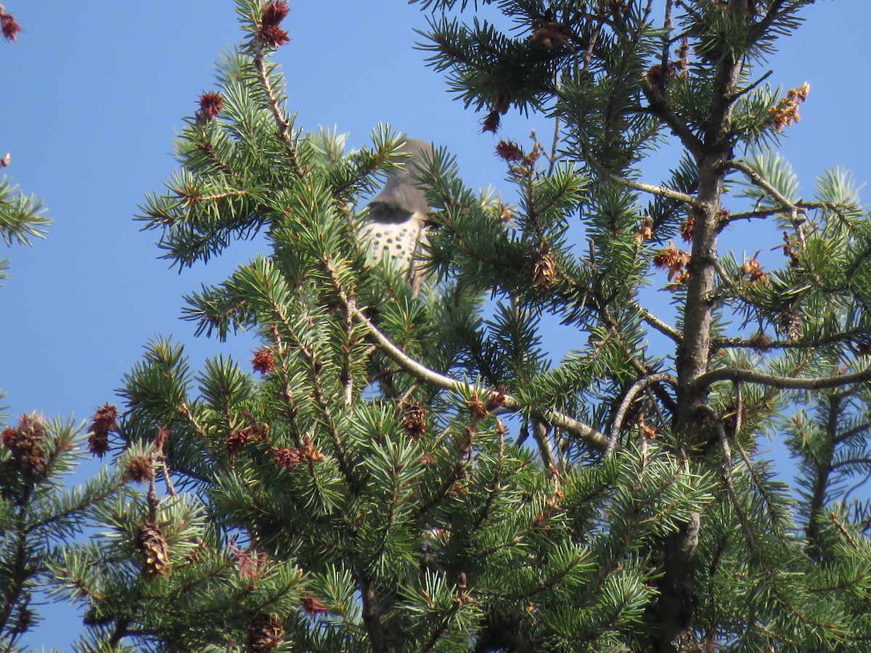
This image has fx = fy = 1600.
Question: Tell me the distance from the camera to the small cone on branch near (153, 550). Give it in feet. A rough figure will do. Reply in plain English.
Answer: 5 feet from the camera.

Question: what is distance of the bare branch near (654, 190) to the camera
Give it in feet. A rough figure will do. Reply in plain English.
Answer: Depth: 6 feet.

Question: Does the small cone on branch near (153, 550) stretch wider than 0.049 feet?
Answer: yes

